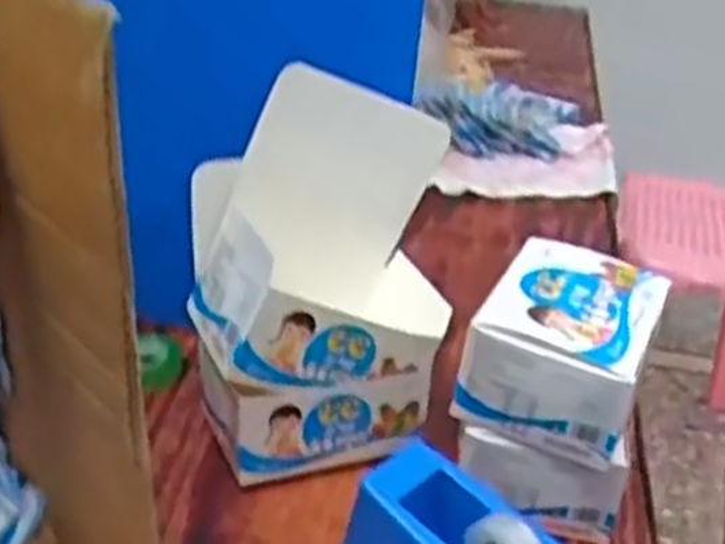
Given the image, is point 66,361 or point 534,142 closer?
point 66,361

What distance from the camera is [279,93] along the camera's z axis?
0.73 metres

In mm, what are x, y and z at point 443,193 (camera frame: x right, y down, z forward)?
(97, -95, 1243)

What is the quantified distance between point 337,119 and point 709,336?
5.560 feet

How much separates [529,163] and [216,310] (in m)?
0.73

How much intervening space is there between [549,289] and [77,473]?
332 millimetres

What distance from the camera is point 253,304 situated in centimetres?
67.3

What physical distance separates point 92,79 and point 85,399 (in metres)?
0.18

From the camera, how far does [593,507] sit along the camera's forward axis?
0.69m

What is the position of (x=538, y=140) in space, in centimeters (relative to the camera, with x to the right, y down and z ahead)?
(22.5, -16.9, 132.6)

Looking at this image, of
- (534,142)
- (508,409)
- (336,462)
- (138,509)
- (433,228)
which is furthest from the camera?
(534,142)

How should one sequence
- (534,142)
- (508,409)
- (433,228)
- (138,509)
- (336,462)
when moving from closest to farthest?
(138,509) → (508,409) → (336,462) → (433,228) → (534,142)

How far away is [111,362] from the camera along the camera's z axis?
1.517 ft

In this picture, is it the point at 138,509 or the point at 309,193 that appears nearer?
the point at 138,509

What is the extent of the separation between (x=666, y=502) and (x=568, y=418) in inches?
44.65

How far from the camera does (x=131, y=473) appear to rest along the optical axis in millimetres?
484

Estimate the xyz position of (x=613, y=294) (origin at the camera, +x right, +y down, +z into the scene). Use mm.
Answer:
(171, 15, 706)

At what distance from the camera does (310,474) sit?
0.73 meters

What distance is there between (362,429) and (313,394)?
56 mm

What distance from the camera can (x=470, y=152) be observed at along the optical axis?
1.33 metres

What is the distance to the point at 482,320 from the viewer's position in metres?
0.65

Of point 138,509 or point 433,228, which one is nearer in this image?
point 138,509

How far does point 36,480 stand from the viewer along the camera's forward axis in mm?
621
